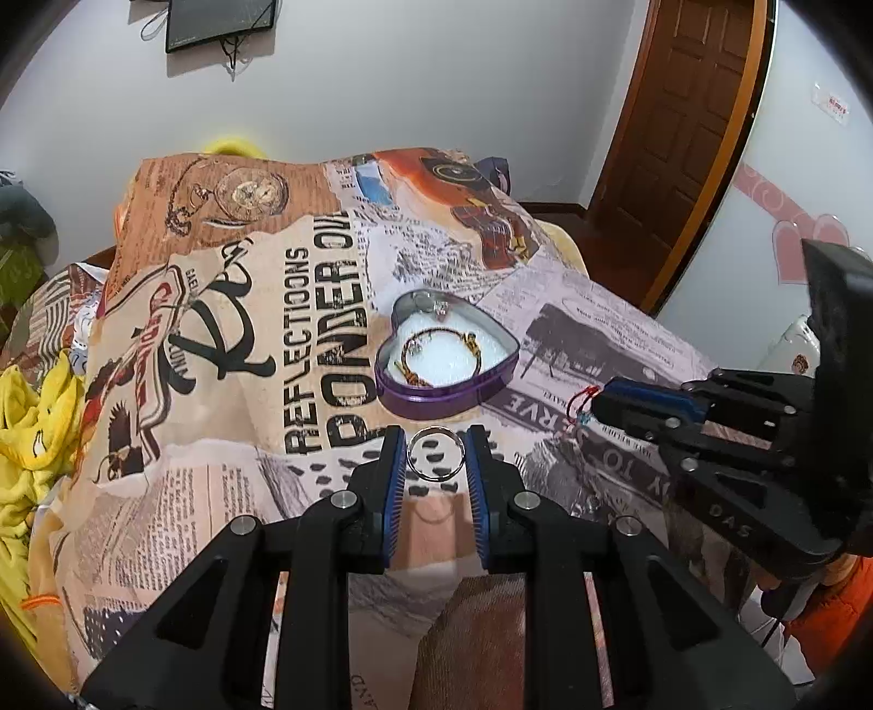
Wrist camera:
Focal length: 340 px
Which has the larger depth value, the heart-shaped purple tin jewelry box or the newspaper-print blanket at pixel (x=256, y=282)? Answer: newspaper-print blanket
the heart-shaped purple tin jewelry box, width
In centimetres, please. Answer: 9.3
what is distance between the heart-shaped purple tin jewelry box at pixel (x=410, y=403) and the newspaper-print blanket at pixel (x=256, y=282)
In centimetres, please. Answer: 18.5
